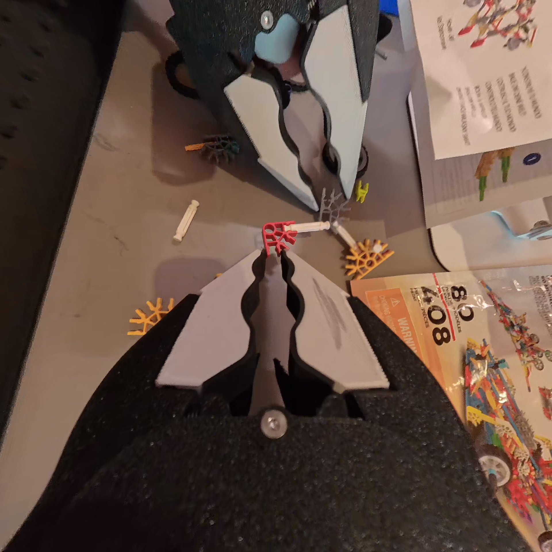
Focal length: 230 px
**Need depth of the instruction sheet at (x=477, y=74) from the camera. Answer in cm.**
The instruction sheet at (x=477, y=74) sits about 10.3 centimetres away.

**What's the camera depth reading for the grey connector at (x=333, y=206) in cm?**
Roughly 20.1 centimetres from the viewpoint.

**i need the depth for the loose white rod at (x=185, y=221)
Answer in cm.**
Roughly 16.7 centimetres from the viewpoint.

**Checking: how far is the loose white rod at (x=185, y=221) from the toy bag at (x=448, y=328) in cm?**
Roughly 22.6 centimetres in a straight line.

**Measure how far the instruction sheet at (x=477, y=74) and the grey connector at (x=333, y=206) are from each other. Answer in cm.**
The distance is about 11.0 centimetres.

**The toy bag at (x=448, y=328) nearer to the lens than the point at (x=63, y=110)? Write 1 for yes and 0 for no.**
0

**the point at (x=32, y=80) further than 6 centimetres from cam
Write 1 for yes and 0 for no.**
1

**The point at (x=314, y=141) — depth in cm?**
Estimated at 21.8 centimetres.

